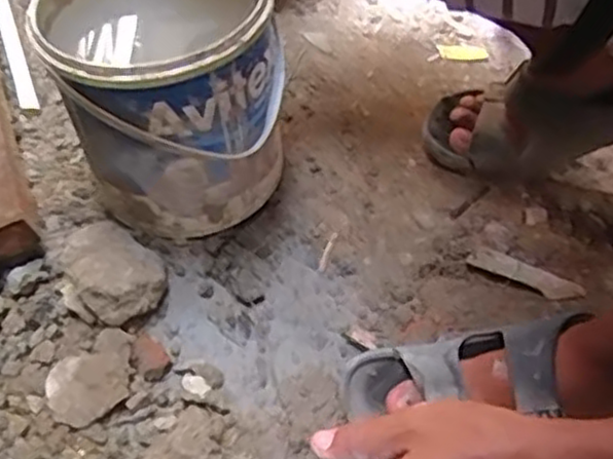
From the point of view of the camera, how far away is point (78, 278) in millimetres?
577

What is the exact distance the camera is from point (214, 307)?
0.619 meters

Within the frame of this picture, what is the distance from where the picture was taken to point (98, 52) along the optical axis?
0.637 meters

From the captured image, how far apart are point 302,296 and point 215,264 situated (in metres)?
0.081

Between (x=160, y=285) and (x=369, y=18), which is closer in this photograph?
(x=160, y=285)

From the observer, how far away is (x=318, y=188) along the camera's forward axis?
68.2cm

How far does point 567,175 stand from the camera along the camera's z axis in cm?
68.5

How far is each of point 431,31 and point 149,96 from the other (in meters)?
0.385

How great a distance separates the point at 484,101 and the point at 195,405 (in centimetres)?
39.3

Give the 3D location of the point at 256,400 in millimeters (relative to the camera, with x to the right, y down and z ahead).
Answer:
(-39, 133, 569)

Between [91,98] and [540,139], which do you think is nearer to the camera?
[91,98]

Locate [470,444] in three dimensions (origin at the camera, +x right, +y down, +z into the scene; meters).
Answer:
(0.071, 0.094, 0.323)

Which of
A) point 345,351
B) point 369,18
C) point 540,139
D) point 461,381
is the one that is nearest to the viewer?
point 461,381

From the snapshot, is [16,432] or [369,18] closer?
[16,432]

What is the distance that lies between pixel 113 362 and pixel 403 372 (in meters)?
0.219

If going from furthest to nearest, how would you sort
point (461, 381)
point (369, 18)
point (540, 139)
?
point (369, 18) > point (540, 139) > point (461, 381)

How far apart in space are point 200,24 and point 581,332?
41.3cm

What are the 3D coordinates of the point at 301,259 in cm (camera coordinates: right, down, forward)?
(-0.4, 2.6, 64.6)

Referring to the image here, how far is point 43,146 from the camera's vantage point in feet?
2.393

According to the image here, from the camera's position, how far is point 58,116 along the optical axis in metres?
0.748

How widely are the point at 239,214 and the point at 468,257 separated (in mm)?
202

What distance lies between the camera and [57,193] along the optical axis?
0.697m

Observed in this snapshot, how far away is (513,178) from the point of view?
2.220ft
